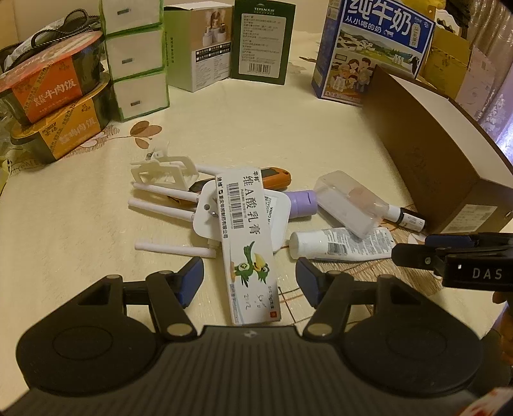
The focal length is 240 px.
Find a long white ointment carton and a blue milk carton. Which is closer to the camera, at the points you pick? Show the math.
Long white ointment carton: pixel (247, 243), depth ≈ 18.5 cm
Blue milk carton: pixel (375, 54), depth ≈ 37.9 cm
Depths: 18.5 < 37.9
Closer: long white ointment carton
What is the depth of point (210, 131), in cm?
36.6
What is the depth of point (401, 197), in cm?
31.0
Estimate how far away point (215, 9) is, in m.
0.351
